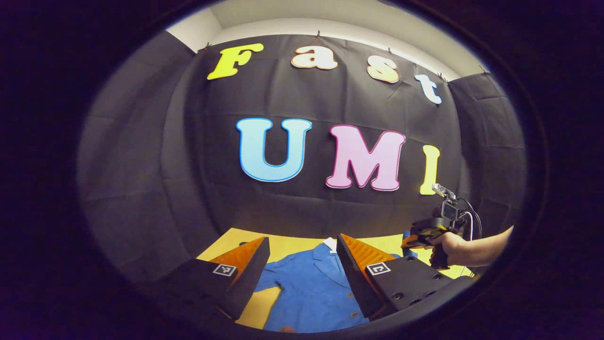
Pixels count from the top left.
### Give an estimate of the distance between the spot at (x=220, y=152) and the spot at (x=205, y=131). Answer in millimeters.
approx 157 millimeters

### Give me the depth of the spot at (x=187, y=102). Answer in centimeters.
I'd say 57.7 centimeters.

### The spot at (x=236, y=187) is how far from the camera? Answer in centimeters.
Around 68.1 centimeters.

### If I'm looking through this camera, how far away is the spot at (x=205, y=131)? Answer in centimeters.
About 62.5 centimeters.

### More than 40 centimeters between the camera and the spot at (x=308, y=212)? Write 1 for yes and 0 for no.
1

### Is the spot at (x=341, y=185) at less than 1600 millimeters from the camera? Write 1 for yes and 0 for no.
1

